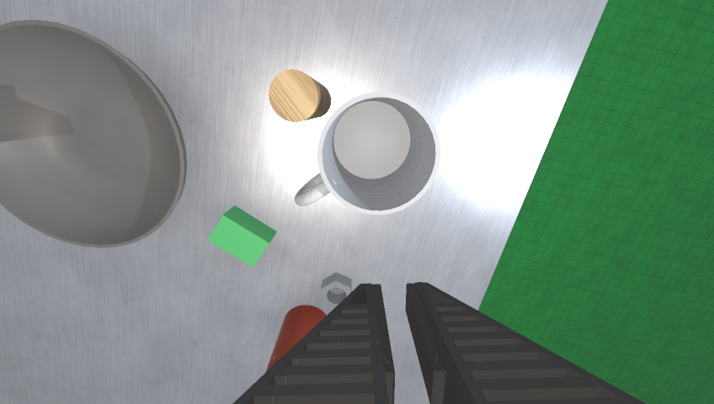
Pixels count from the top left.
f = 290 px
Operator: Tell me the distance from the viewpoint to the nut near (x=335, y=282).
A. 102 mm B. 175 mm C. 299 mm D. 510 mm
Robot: C. 299 mm
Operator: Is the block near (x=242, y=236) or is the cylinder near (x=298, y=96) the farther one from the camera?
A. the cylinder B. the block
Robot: B. the block
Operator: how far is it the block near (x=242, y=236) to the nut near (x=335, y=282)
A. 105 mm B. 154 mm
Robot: A. 105 mm
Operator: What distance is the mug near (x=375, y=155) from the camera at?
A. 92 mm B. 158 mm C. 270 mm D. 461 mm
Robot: C. 270 mm
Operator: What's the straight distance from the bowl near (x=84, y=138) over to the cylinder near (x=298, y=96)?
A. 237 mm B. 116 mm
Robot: A. 237 mm
